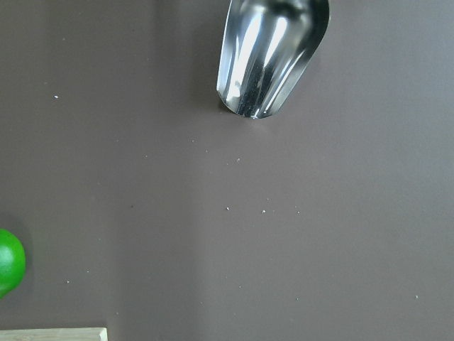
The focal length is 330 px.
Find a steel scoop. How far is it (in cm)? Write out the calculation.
Location: (273, 37)
Opposite edges: (222, 49), (308, 61)
Size in pixels = √((308 − 222)² + (61 − 49)²) = 87 px
Actual size ≈ 8.6 cm
Depth = focal length × actual size ÷ size in pixels = 330 × 8.6 ÷ 87 = 32.6 cm
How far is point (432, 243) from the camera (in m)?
0.355
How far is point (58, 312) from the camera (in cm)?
37.0
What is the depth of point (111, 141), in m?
0.362
